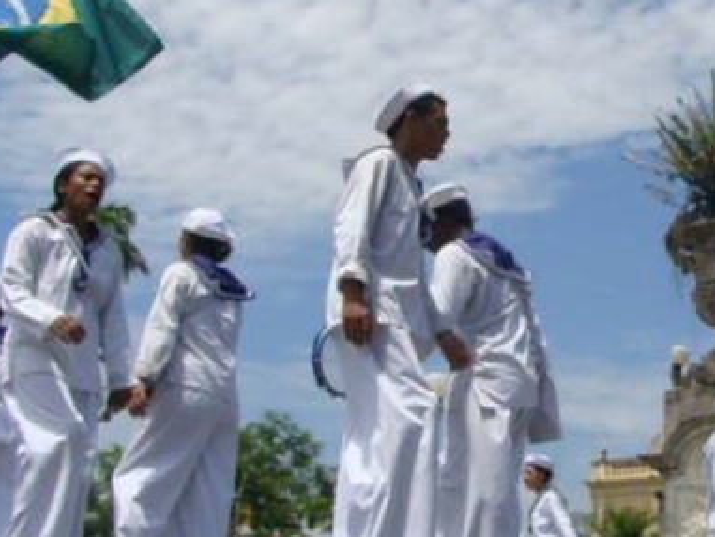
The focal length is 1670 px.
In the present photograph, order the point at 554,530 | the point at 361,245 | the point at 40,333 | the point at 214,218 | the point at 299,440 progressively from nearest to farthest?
the point at 361,245 → the point at 40,333 → the point at 214,218 → the point at 554,530 → the point at 299,440

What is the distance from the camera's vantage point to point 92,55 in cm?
928

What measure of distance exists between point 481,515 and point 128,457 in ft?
5.48

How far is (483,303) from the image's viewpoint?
26.5ft

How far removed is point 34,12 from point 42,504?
334cm

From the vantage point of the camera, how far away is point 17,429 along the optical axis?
23.0 ft

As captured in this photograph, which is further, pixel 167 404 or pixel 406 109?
pixel 167 404

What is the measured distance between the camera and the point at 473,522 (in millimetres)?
6849

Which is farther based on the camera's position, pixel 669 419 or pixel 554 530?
pixel 669 419

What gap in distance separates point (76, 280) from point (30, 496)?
42.7 inches

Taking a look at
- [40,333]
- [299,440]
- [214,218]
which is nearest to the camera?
[40,333]

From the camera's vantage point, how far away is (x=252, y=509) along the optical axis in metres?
45.6

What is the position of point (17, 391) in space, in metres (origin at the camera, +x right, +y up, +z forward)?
(-1.35, -0.50, 6.96)

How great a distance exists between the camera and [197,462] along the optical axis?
762cm

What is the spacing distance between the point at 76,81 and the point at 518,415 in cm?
323

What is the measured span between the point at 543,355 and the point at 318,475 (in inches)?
1537

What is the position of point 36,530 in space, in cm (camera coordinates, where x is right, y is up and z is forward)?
(-121, -100, 659)

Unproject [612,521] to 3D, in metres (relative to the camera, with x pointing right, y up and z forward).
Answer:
(9.12, -9.08, 59.33)

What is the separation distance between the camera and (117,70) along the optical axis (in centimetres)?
939

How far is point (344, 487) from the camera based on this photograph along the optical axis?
17.8 ft

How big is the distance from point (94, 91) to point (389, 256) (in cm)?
396

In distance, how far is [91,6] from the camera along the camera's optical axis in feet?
30.5

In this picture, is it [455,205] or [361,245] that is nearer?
[361,245]
